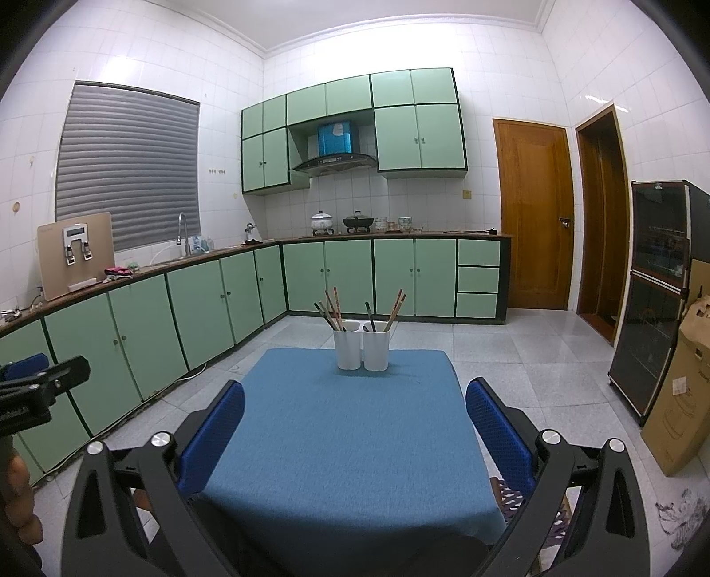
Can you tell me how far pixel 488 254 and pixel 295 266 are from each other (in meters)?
1.816

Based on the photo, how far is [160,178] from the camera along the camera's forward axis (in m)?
1.694

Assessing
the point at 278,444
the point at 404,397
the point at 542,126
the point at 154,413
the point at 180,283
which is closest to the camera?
the point at 278,444

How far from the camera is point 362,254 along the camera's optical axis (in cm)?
242.1

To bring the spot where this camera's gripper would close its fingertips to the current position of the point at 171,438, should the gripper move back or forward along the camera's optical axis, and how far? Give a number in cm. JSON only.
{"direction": "back", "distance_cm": 5.9}

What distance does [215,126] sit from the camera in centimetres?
214.0

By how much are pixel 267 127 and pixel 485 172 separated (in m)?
2.343

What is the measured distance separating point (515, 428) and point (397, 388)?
59.7cm

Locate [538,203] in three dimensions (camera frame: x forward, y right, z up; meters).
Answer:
(2.226, 1.896, 1.024)

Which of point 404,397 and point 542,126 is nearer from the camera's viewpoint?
point 404,397

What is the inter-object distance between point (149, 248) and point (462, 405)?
91.24 inches

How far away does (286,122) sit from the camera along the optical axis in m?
2.328

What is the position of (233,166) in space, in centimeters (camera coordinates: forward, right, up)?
(253.3, -134.4, 150.5)

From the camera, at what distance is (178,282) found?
1.498 m

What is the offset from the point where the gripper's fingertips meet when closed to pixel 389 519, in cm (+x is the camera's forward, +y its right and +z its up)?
(17.9, 5.0, -28.4)

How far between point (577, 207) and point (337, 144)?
261.7 cm

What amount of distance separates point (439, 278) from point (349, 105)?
72.50 inches

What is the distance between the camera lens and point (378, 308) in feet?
8.317

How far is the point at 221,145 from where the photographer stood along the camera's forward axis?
90.15 inches

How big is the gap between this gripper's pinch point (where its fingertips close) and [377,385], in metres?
0.565

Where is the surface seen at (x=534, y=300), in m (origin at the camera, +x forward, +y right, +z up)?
(2.527, 1.967, 0.027)

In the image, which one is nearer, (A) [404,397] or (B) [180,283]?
(A) [404,397]

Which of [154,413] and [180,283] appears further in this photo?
[180,283]

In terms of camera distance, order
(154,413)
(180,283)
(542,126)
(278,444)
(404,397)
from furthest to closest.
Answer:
(542,126) > (180,283) > (154,413) > (404,397) > (278,444)

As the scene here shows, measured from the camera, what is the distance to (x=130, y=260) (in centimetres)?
153.6

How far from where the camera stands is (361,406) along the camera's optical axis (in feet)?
1.940

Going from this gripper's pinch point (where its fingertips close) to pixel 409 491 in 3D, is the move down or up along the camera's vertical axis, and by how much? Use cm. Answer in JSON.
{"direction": "down", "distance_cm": 26.6}
